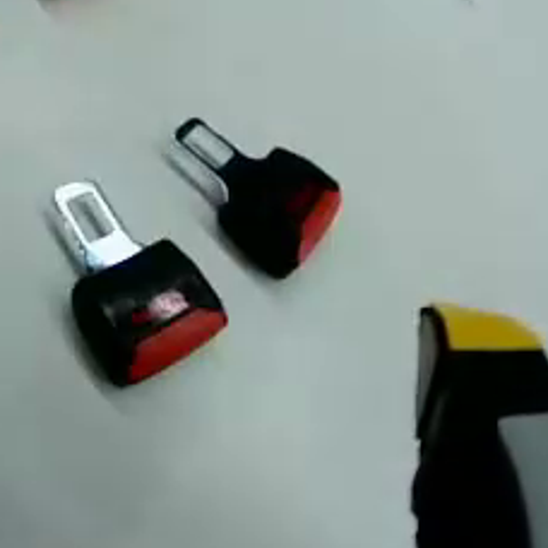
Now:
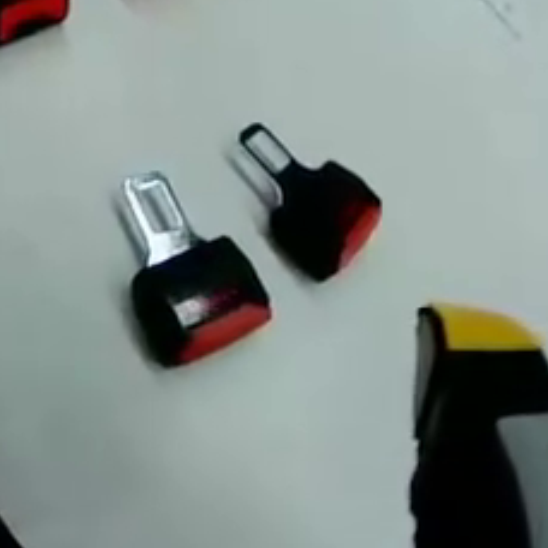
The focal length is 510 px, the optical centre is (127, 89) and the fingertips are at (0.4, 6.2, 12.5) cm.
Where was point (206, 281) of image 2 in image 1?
[150, 289]
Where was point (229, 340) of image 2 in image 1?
[183, 350]
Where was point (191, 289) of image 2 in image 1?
[135, 299]
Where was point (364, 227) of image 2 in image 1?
[322, 215]
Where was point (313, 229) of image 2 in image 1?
[265, 223]
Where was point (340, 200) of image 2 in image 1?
[291, 189]
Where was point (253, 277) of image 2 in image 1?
[201, 281]
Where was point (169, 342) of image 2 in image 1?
[118, 358]
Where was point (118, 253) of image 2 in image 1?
[55, 268]
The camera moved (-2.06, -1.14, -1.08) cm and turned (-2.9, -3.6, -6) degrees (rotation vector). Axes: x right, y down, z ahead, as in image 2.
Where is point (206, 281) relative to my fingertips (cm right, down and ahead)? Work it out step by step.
In image 1: (150, 289)
Lens distortion: too large to triangulate
Depth by eye ≈ 19.9 cm
Right of the camera ≈ 3.3 cm
Down from the camera ≈ 8.0 cm
From the fingertips = (right, down, depth) - fingertips = (3.3, 8.0, 19.9) - (0.4, 6.2, 12.5) = (2.9, 1.8, 7.4) cm
Would the fingertips close on that exact spot? no
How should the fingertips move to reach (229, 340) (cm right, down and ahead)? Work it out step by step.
In image 1: (183, 350)
Lens distortion: too large to triangulate
Depth by eye ≈ 19.4 cm
Right of the camera ≈ 4.3 cm
Down from the camera ≈ 10.6 cm
From the fingertips = (right, down, depth) - fingertips = (4.3, 10.6, 19.4) - (0.4, 6.2, 12.5) = (3.9, 4.4, 6.9) cm
Would the fingertips close on that exact spot? no
